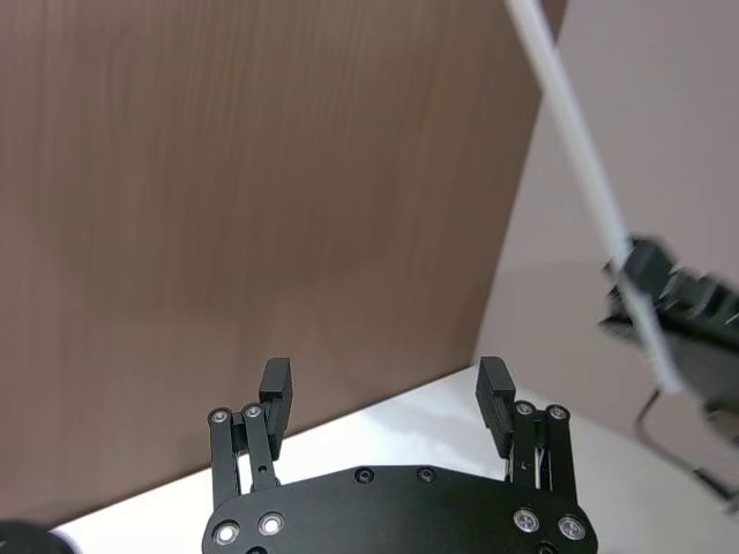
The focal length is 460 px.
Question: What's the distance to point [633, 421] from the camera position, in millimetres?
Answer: 723 millimetres

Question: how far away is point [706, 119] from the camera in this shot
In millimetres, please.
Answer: 605 millimetres

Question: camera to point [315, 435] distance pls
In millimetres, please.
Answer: 557 millimetres

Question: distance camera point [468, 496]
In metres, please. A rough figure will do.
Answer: 0.11 metres

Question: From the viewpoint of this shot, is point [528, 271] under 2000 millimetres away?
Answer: yes

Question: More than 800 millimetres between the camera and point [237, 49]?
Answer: no

